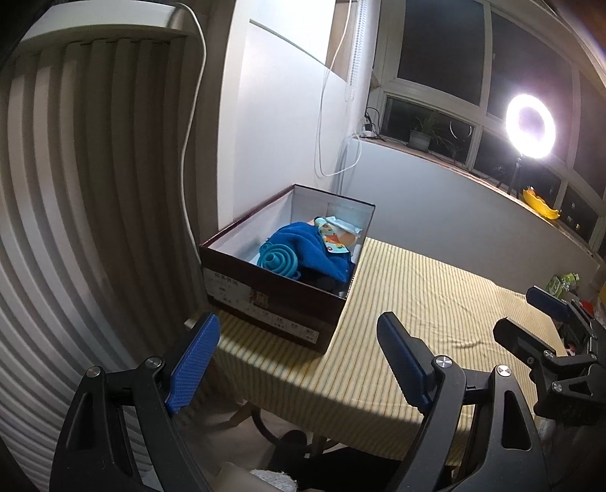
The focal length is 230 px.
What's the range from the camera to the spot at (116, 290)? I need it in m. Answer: Roughly 0.30 metres from the viewpoint.
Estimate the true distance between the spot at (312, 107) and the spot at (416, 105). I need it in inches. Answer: They're about 46 inches apart.
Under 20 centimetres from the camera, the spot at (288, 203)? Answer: no
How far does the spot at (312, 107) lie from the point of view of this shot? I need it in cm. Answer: The spot at (312, 107) sits about 45 centimetres away.
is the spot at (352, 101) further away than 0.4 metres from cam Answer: yes
